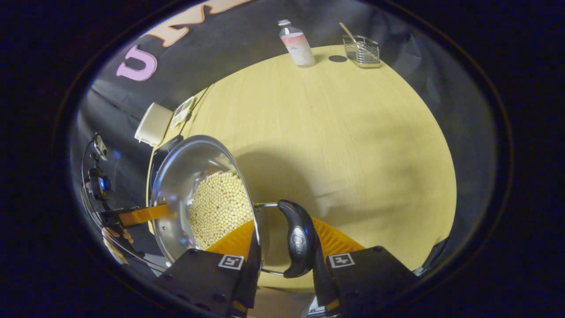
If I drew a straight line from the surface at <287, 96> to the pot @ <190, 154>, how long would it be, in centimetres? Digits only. 25.5
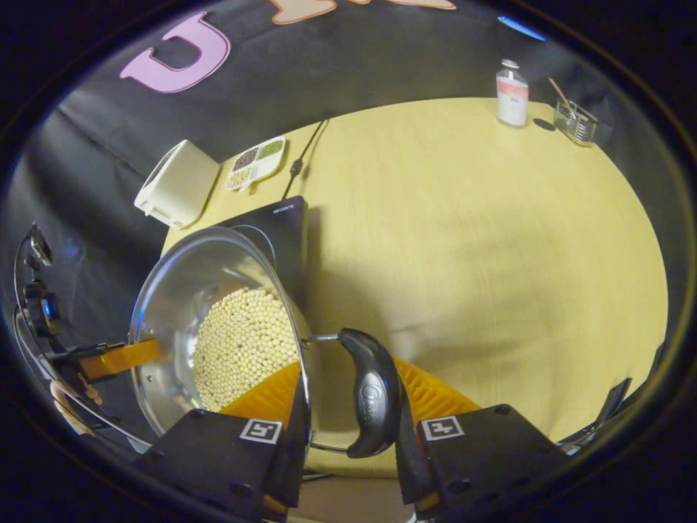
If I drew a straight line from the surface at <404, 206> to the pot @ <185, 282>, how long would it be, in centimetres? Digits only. 30.8
